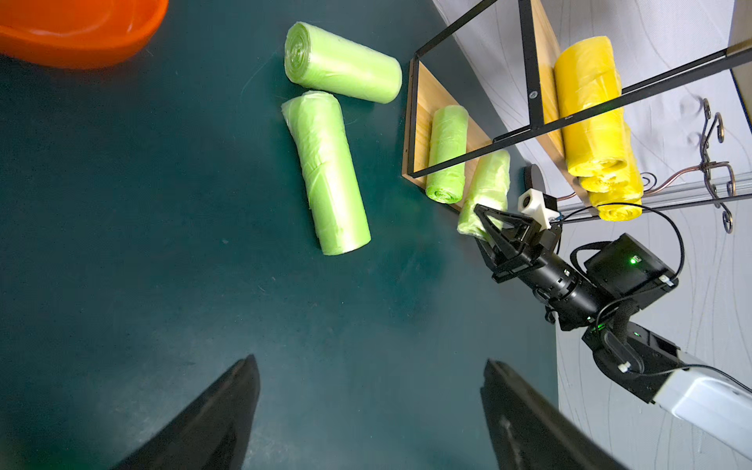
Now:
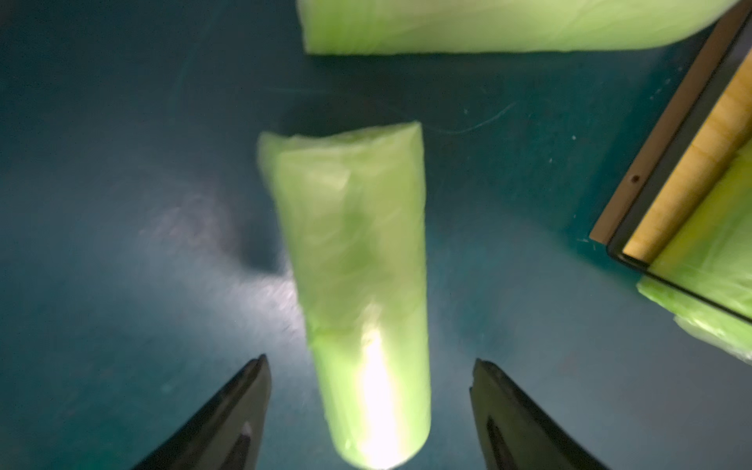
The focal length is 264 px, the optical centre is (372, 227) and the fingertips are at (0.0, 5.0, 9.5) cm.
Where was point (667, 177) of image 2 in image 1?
[414, 148]
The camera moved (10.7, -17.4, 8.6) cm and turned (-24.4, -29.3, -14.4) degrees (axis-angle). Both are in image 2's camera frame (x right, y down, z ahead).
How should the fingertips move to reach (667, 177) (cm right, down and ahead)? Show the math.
Same point in image 1: (414, 148)
Lens distortion: small
Without the rotation = (414, 148) rotated by (24.4, 29.3, 14.4) degrees = (684, -16)
Disparity in y = -16 - 177 = -193 px
Pixels from centre = -16 - 227 = -243 px
Depth = (focal length * move down - pixels from centre * move ahead) / disparity = (264 * (-17.4) - (-243) * 8.6) / (-193) = (-4593.6 - (-2089.8)) / (-193) = -2503.8 / (-193) = 13.0 cm
Right of the camera ~ 14.6 cm
Down from the camera ~ -2.3 cm
From the fingertips = (right, down, depth) - fingertips = (14.6, -2.3, 13.0) - (0.0, 5.0, 9.5) = (14.6, -7.3, 3.5) cm
Between the fingers? no
